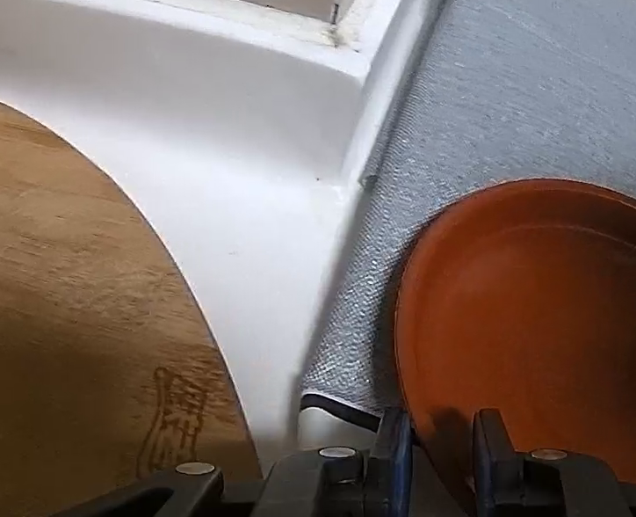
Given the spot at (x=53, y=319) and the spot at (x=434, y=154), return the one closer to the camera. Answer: spot at (x=53, y=319)
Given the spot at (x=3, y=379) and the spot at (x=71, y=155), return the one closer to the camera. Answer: spot at (x=3, y=379)
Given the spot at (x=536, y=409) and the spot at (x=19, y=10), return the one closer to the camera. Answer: spot at (x=536, y=409)
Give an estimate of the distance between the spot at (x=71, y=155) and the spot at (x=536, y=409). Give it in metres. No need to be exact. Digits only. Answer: 0.16
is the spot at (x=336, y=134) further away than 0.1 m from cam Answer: yes
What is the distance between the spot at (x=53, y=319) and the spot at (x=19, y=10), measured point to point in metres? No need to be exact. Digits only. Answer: 0.12
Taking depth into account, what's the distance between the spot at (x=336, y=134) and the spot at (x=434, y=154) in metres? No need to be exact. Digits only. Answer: 0.04
